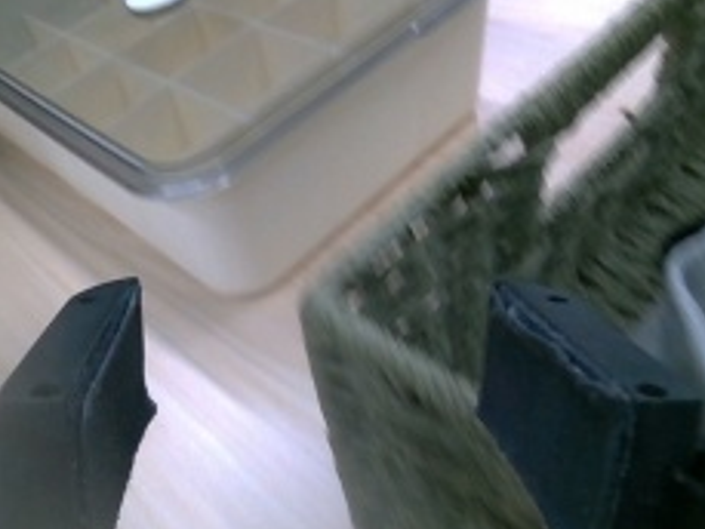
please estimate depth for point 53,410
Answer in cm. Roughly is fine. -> around 7 centimetres
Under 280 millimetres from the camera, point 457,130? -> nope
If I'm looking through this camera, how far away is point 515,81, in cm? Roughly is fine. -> around 38 centimetres
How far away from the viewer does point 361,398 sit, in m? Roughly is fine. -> around 0.15 metres
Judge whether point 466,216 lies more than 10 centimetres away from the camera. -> yep
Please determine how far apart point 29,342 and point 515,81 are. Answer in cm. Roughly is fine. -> around 29 centimetres
